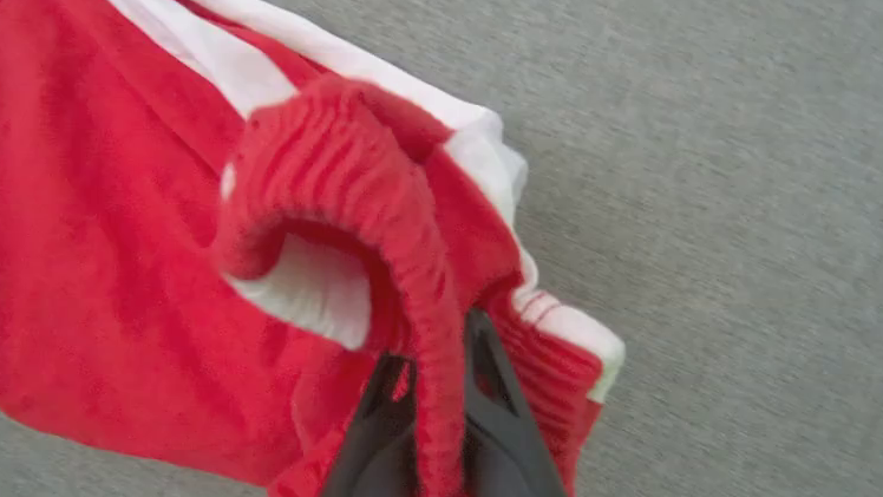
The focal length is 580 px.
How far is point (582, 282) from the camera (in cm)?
19.9
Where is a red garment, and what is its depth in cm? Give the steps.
Position in the image: (195, 206)
Edges: (129, 454), (357, 48)
Size in the image = sqrt((357 - 129)^2 + (454 - 48)^2) = 466 px
True size: about 15.3 cm
Distance = focal length * true size / size in the image = 580 * 15.3 / 466 = 19.0 cm
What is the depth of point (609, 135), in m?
0.20
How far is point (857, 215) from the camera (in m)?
0.20
